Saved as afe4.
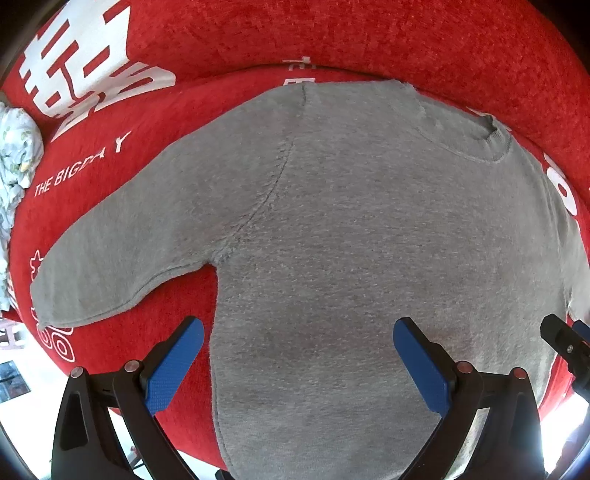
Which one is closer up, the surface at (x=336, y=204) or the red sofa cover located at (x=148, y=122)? the surface at (x=336, y=204)
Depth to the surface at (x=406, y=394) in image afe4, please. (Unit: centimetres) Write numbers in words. fourteen centimetres
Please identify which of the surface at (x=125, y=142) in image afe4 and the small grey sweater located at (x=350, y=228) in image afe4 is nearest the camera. the small grey sweater located at (x=350, y=228) in image afe4
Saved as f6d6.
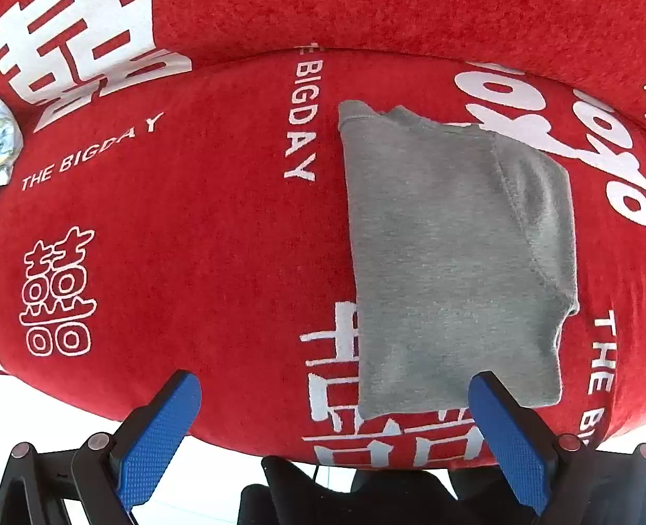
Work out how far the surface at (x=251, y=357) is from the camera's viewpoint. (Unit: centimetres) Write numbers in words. thirty-one centimetres
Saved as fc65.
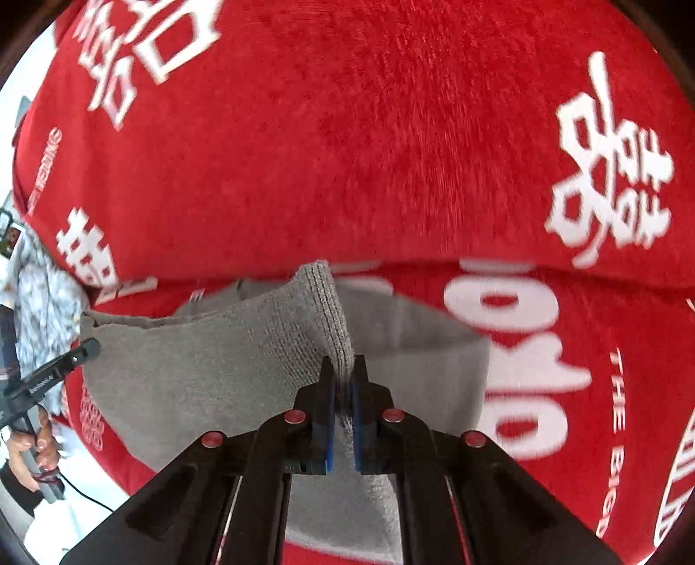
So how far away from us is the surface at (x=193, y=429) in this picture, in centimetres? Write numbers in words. fifteen centimetres
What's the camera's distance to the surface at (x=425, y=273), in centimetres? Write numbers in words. thirty centimetres
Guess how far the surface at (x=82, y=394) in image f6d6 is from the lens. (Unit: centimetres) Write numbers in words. thirty-four centimetres
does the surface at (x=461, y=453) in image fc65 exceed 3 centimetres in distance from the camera yes
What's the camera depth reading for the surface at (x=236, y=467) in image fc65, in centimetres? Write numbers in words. six centimetres
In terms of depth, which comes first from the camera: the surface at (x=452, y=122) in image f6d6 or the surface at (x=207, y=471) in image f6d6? the surface at (x=452, y=122) in image f6d6
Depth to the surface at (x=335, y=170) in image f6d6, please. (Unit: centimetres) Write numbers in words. thirty-three centimetres
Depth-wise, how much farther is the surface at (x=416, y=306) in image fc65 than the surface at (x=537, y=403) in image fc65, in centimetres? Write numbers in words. nine centimetres
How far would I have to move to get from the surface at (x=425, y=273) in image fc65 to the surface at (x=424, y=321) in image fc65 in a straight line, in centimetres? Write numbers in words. six centimetres
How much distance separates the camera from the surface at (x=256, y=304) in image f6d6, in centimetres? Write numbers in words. thirty-one centimetres
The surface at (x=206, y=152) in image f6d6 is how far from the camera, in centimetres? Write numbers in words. thirty-five centimetres
